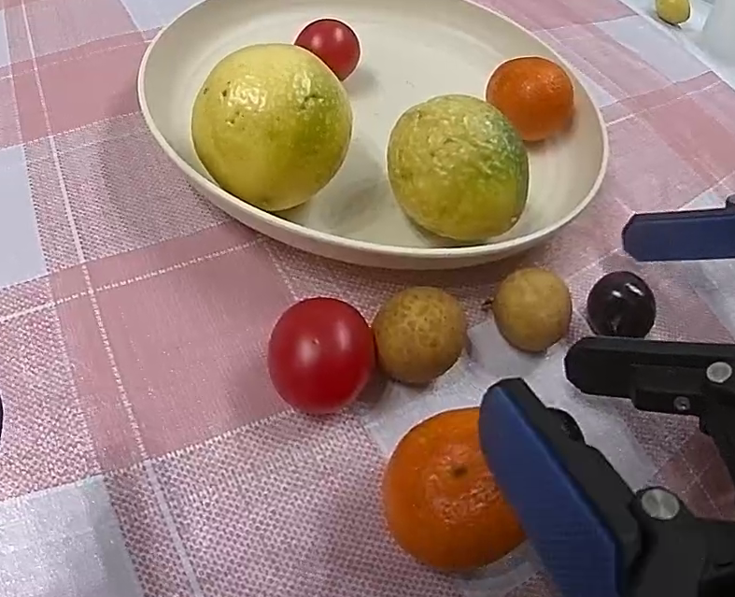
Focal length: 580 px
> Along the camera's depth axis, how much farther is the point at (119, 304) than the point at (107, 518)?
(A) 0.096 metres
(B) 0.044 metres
B
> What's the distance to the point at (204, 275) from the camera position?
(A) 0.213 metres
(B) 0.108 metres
A
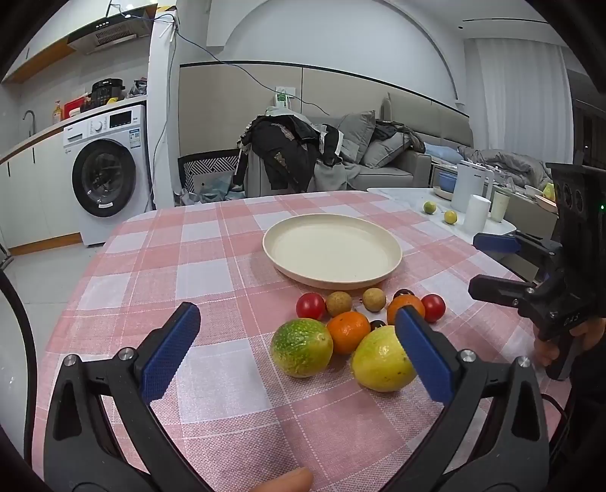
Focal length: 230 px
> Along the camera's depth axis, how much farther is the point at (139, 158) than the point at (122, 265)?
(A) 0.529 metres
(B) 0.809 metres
B
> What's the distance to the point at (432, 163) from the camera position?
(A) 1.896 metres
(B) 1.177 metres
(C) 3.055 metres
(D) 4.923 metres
A
